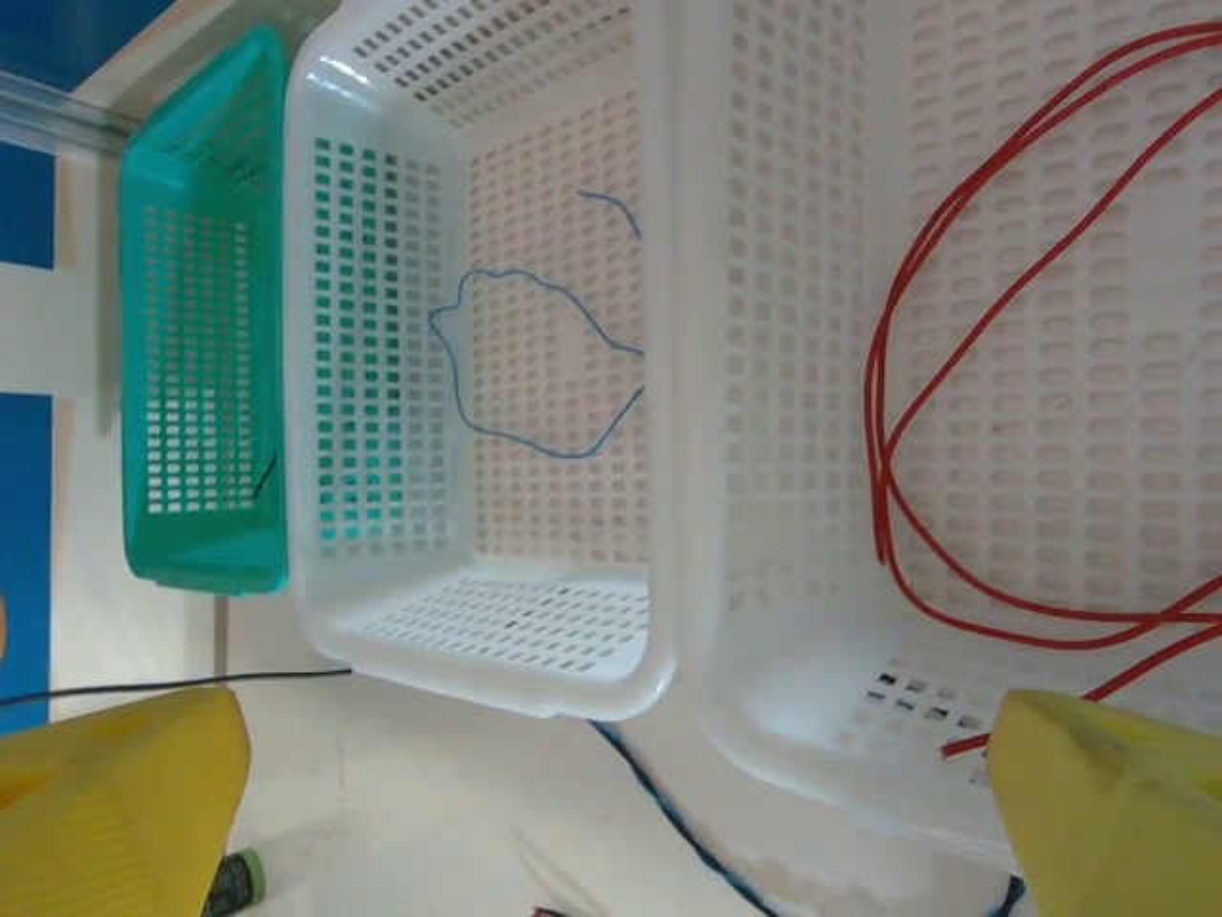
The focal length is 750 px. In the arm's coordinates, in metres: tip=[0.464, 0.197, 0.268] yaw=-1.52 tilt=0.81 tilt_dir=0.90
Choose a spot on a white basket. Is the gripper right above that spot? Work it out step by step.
White basket: at (468, 564)
Where the gripper would land: (1010, 566)
Offset right in the picture ≈ -0.308 m
Offset up in the picture ≈ -0.019 m
Picture right, in the arm's axes = (cos(yaw), sin(yaw)) = (cos(-1.52), sin(-1.52)) = (0.051, -0.999)
Picture up, in the arm's axes = (-sin(yaw), cos(yaw)) = (0.999, 0.051)
Move = offset right × picture right + offset up × picture up = -0.308 × (0.051, -0.999) + (-0.019) × (0.999, 0.051) = (-0.035, 0.307) m
New position = tip + move = (0.464, 0.197) + (-0.035, 0.307) = (0.429, 0.504) m
Length of the move = √((-0.035)² + 0.307²) = 0.309 m
Lined up (within 0.02 m)? 0.309 ≥ 0.02, so no
